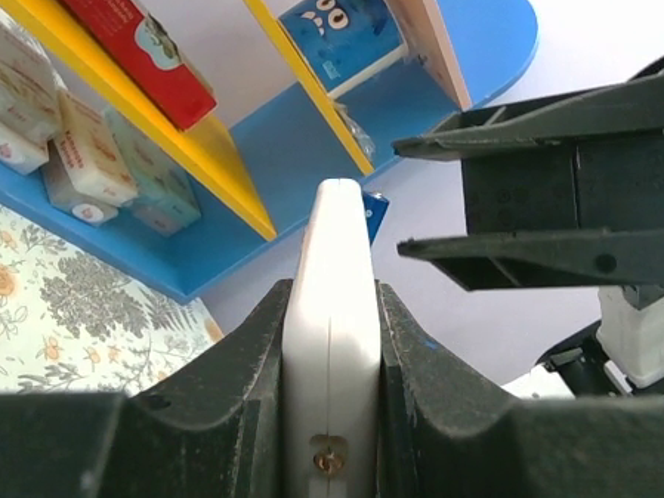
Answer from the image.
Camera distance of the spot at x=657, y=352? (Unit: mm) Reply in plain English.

Estimated at 496 mm.

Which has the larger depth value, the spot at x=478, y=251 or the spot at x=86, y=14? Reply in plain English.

Looks like the spot at x=86, y=14.

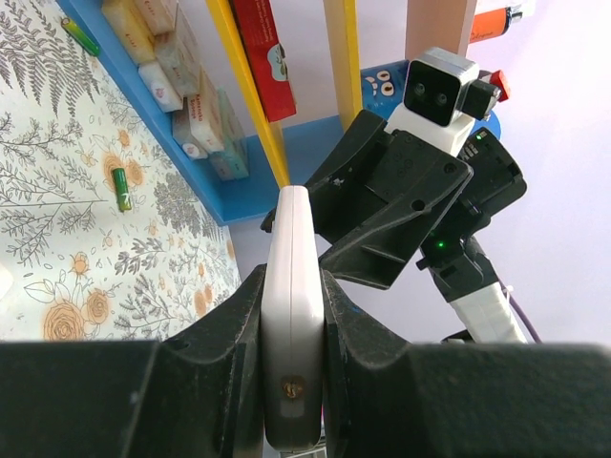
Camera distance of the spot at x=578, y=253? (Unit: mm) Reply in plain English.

Estimated at 787 mm.

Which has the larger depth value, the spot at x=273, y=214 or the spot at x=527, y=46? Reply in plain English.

Looks like the spot at x=527, y=46.

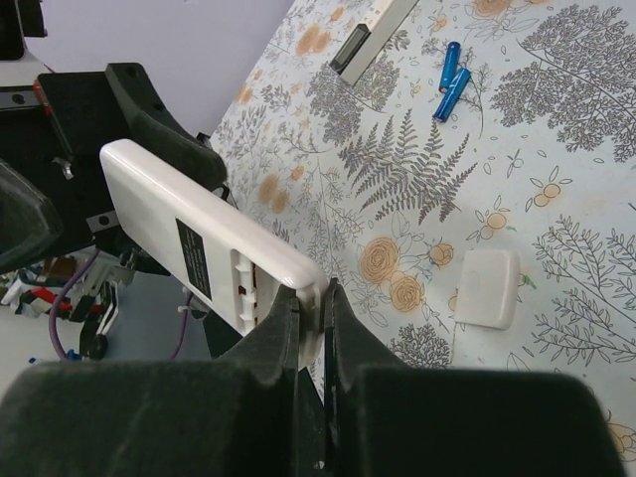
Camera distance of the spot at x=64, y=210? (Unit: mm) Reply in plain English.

Estimated at 215 mm.

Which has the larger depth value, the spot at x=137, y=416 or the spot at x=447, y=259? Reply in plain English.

Looks like the spot at x=447, y=259.

